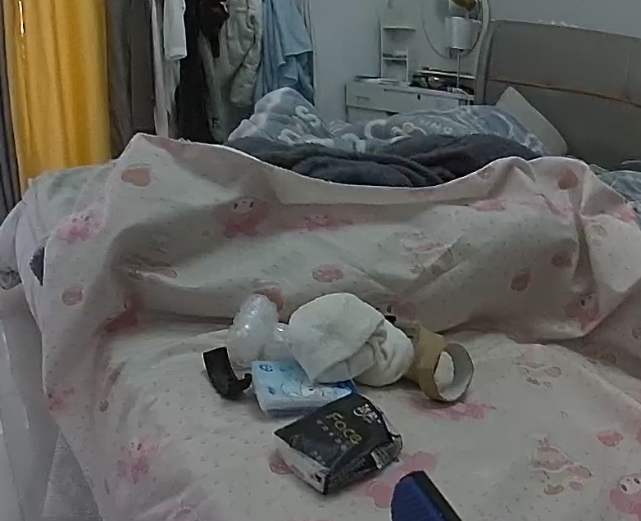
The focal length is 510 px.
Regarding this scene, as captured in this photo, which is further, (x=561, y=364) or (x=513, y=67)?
(x=513, y=67)

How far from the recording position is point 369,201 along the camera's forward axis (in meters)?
0.539

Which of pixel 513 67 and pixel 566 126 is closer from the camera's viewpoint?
pixel 566 126

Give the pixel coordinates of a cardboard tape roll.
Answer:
[443,366]

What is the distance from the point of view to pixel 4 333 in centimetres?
123.3

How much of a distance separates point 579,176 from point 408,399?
38.5cm

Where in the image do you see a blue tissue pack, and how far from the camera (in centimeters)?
(296, 388), 36.6 centimeters

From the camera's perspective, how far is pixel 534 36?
6.649 feet

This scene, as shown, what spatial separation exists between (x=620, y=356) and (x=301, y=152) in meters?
0.447

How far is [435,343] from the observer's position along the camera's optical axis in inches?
16.25

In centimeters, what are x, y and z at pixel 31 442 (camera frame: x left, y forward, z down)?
(57.7, 85.3, 36.7)

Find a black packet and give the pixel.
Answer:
(338, 448)

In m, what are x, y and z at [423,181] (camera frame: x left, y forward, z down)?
(-0.139, 0.656, -0.105)

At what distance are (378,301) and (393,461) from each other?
20.1 centimetres

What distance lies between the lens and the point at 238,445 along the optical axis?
0.327 m

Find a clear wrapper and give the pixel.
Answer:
[255,321]

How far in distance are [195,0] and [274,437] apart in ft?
6.220

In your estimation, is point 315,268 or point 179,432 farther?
point 315,268

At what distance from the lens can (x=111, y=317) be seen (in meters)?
0.473

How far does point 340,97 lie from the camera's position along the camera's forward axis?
9.022ft

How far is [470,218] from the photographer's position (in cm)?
52.9
